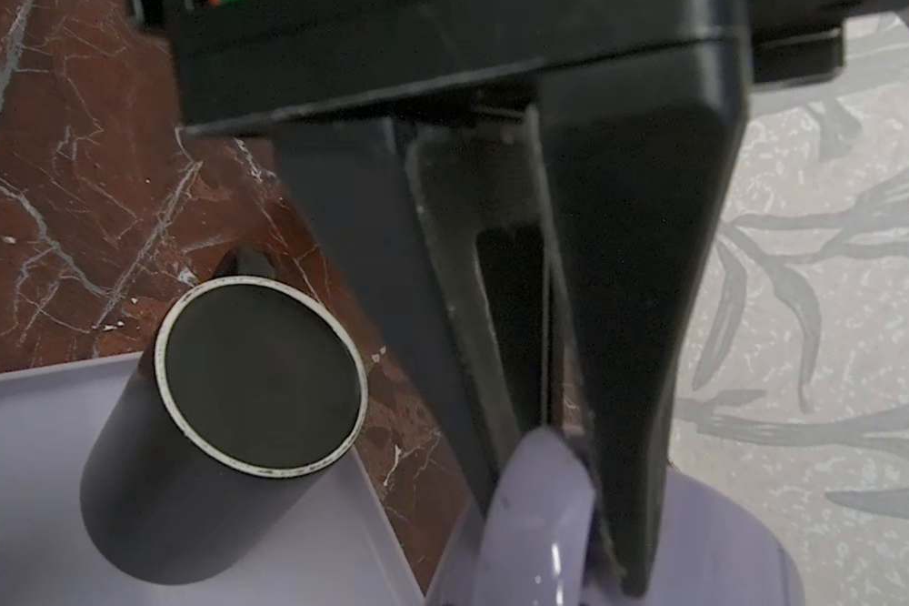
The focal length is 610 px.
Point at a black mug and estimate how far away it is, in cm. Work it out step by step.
Pixel: (234, 420)
Edge pixels: (127, 383), (308, 488)
Apparent size = √((308 − 127)² + (488 − 383)²) = 209 px
Real size ≈ 7.0 cm
Depth = focal length × real size ÷ apparent size = 610 × 7.0 ÷ 209 = 20.4 cm
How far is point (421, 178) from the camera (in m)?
0.07
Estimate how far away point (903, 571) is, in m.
0.50
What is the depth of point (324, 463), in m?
0.22
